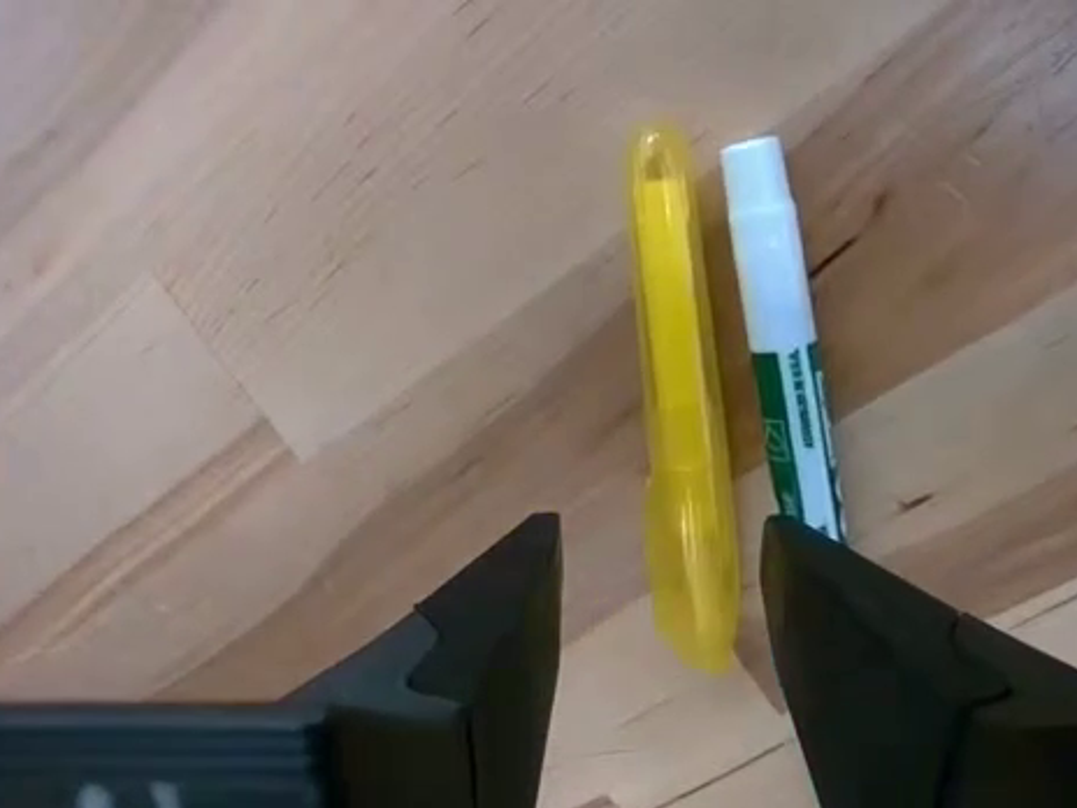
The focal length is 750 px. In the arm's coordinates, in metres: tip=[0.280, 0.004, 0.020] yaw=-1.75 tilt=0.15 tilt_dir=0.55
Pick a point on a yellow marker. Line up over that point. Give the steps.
Yellow marker: at (685, 419)
Spot straight below the gripper: (675, 525)
Error right in the image ≈ 0.001 m
Error up in the image ≈ 0.018 m
Image right, in the arm's axes = (cos(yaw), sin(yaw)) = (cos(-1.75), sin(-1.75)) = (-0.178, -0.984)
Image up, in the arm's axes = (-sin(yaw), cos(yaw)) = (0.984, -0.178)
Move = error right * image right + error up * image up = 0.001 * (-0.178, -0.984) + 0.018 * (0.984, -0.178) = (0.018, -0.004) m
Target = tip + move = (0.280, 0.004) + (0.018, -0.004) = (0.298, 0.000) m
Length of the move = sqrt(0.018^2 + (-0.004)^2) = 0.018 m
Lined up before the move (within 0.02 m)? 0.018 < 0.02, so yes
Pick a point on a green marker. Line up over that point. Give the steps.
Green marker: at (785, 374)
Spot straight below the gripper: (675, 525)
Error right in the image ≈ 0.016 m
Error up in the image ≈ 0.025 m
Image right, in the arm's axes = (cos(yaw), sin(yaw)) = (cos(-1.75), sin(-1.75)) = (-0.178, -0.984)
Image up, in the arm's axes = (-sin(yaw), cos(yaw)) = (0.984, -0.178)
Move = error right * image right + error up * image up = 0.016 * (-0.178, -0.984) + 0.025 * (0.984, -0.178) = (0.022, -0.020) m
Target = tip + move = (0.280, 0.004) + (0.022, -0.020) = (0.302, -0.016) m
Length of the move = sqrt(0.022^2 + (-0.020)^2) = 0.030 m
Lined up before the move (within 0.02 m)? 0.030 >= 0.02, so no
